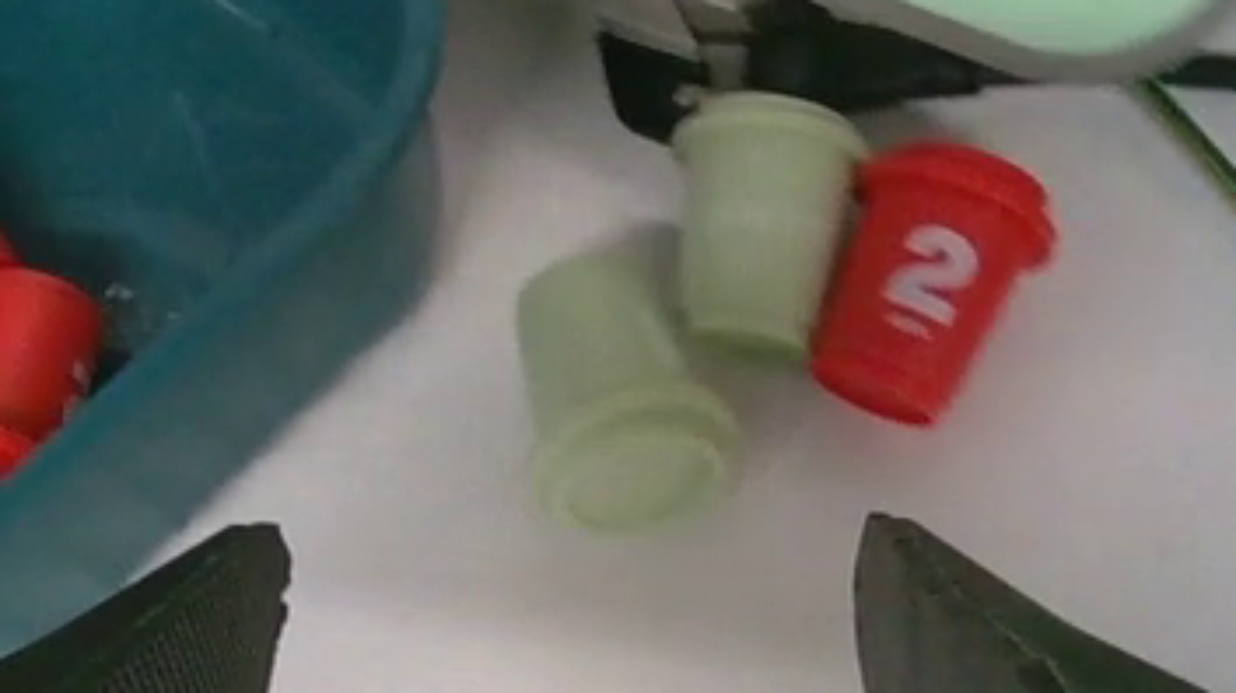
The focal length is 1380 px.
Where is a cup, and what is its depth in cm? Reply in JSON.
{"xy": [954, 232], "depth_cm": 23.0}
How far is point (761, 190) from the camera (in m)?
0.239
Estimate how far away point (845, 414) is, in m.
0.249
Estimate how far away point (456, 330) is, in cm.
26.4
